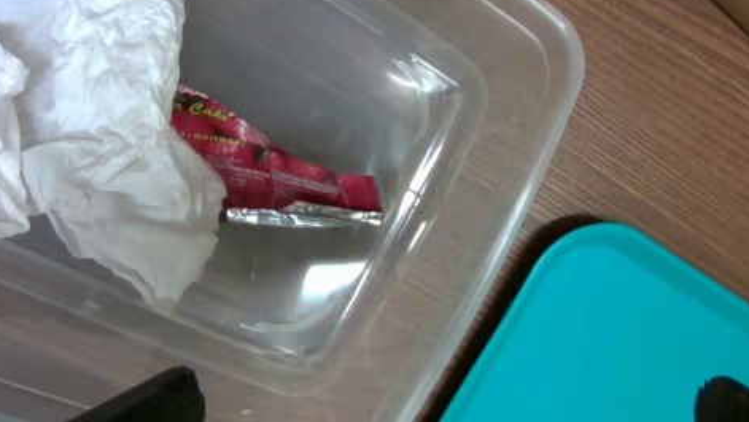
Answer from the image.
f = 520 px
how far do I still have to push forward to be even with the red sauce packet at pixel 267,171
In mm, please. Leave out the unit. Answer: 135
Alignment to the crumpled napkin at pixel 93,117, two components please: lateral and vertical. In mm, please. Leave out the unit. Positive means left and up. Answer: 133, 20
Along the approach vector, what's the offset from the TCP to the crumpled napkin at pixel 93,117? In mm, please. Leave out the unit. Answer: 117
